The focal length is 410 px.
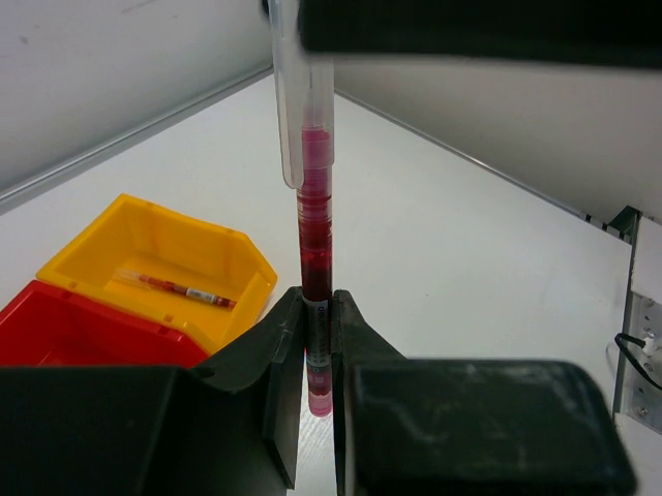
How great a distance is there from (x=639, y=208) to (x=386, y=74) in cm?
51.0

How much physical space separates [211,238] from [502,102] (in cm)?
56.5

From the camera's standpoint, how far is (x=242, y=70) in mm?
788

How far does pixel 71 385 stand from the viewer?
0.112 feet

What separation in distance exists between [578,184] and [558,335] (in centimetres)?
35.0

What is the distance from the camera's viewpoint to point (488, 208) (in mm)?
635

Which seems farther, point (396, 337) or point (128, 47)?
point (128, 47)

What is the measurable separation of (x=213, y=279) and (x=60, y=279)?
0.488ft

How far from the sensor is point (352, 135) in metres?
0.691

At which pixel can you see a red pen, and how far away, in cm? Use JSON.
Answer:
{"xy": [316, 233], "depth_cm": 11.2}

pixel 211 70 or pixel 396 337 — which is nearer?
pixel 396 337

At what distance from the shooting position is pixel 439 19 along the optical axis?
0.076 m

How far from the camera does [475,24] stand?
0.077 m

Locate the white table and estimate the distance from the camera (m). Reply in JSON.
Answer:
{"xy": [445, 259], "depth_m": 0.546}

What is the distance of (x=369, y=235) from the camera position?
54.9 centimetres

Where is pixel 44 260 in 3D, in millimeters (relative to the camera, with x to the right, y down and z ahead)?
(-314, 8, 434)

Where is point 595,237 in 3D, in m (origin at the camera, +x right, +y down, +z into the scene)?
(0.417, -0.026, 0.639)

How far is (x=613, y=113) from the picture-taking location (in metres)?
0.625

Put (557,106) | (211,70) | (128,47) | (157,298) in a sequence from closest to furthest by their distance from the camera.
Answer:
(157,298) → (128,47) → (557,106) → (211,70)
